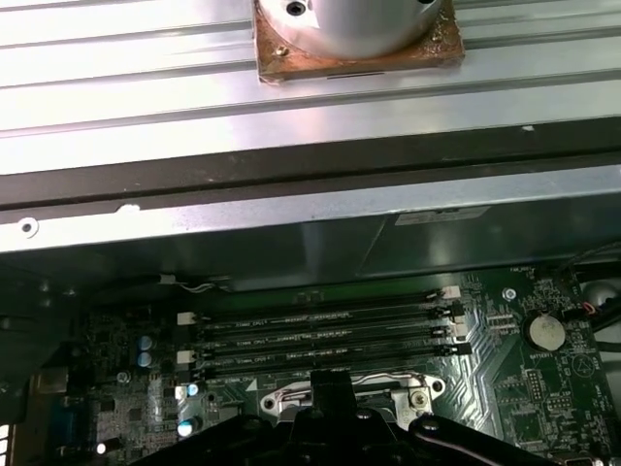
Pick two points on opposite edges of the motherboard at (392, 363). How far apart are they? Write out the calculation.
True size ≈ 29.5 cm
Edges: (81, 370), (600, 360)
Apparent size = √((600 − 81)² + (370 − 360)²) = 519 px
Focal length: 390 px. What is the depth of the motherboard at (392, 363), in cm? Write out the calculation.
Depth = focal length × true size ÷ apparent size = 390 × 29.5 ÷ 519 = 22.2 cm
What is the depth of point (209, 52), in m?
0.303
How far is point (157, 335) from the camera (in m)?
0.225
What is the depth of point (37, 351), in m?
0.165
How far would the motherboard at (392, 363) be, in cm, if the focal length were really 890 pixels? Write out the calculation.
Depth = focal length × true size ÷ apparent size = 890 × 29.5 ÷ 519 = 50.6 cm
